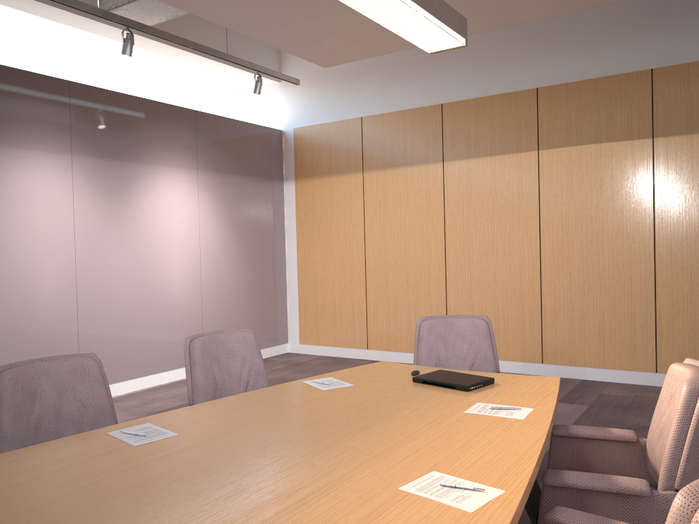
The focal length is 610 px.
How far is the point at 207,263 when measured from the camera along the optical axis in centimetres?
707

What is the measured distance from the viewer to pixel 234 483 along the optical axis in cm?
171

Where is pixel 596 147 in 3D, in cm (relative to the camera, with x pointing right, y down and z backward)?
(247, -115, -605)

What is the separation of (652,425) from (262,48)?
273 inches

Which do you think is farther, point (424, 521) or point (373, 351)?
point (373, 351)

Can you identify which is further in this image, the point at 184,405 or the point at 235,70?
the point at 235,70

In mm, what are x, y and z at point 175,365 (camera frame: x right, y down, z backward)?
(-1912, 1138, -6661)

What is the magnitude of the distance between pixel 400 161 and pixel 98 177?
337cm

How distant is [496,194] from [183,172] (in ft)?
11.4

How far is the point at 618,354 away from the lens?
19.7 ft

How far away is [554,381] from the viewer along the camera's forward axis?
288 cm

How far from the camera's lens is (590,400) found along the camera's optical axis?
212 inches

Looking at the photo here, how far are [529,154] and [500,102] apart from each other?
2.20 ft

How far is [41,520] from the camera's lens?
1.51 m

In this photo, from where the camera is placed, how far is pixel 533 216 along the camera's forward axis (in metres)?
6.42

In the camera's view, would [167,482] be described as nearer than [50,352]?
Yes

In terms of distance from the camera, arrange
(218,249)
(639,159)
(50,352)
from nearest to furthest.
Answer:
(50,352) < (639,159) < (218,249)

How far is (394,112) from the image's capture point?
7.29 m

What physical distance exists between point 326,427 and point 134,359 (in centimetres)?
453

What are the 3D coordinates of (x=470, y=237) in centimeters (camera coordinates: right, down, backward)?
(136, -27, -681)

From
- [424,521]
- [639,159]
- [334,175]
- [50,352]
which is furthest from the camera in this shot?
[334,175]

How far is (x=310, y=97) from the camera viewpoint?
26.1ft

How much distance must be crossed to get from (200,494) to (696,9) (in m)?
6.07
